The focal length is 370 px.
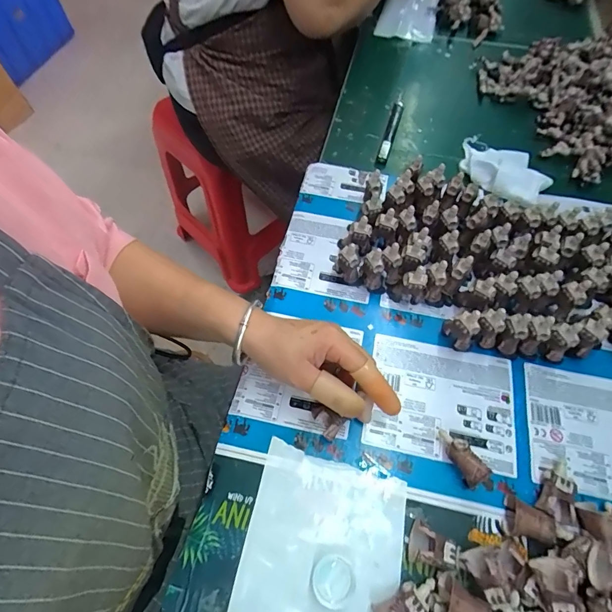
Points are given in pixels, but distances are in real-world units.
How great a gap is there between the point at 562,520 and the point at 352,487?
0.559ft

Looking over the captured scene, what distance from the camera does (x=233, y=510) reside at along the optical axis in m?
0.31

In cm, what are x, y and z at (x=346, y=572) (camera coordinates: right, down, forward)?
(3.1, 20.1, 28.2)

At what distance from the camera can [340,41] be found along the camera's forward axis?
0.69 m

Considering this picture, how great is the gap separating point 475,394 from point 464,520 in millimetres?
107

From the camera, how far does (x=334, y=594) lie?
274 millimetres

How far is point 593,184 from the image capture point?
475 millimetres

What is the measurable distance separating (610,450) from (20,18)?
2494 mm

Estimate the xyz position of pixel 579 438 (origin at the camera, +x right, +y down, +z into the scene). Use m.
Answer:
(0.244, 0.118, 0.333)

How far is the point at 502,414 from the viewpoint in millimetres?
344

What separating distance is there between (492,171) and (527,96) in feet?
0.60

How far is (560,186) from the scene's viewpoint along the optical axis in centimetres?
47.1

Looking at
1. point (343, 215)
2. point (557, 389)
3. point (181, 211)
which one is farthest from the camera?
point (181, 211)

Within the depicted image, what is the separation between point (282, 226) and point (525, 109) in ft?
2.02

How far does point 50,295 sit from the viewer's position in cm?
19.8

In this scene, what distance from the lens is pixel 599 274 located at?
354 mm

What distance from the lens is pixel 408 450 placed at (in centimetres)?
33.1

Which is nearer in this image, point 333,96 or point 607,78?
point 607,78

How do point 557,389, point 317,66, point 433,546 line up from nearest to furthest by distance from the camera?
point 433,546, point 557,389, point 317,66

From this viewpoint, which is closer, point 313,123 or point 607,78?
point 607,78

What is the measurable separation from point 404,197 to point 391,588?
0.36m

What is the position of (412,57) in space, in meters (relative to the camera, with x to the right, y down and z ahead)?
(0.197, -0.461, 0.693)

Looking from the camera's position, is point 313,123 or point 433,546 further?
point 313,123
